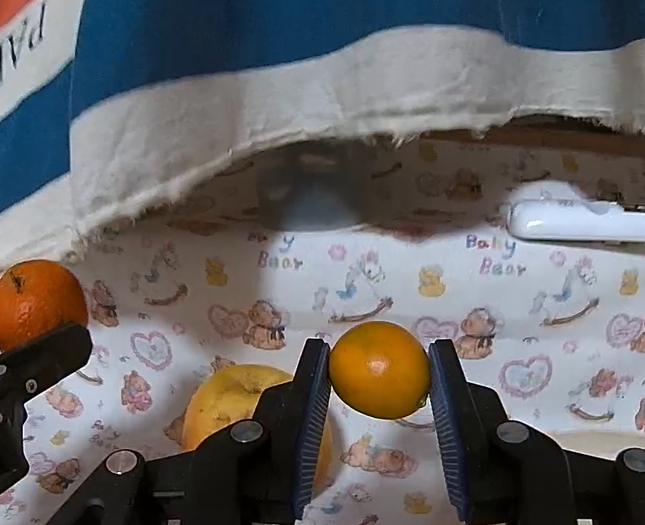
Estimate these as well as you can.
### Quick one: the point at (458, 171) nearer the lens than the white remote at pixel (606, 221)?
no

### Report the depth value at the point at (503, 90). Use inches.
about 7.4in

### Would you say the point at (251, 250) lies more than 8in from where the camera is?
yes

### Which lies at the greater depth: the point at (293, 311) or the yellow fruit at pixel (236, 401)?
the point at (293, 311)

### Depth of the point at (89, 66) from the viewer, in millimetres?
about 146mm

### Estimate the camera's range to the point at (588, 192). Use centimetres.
about 30.4cm

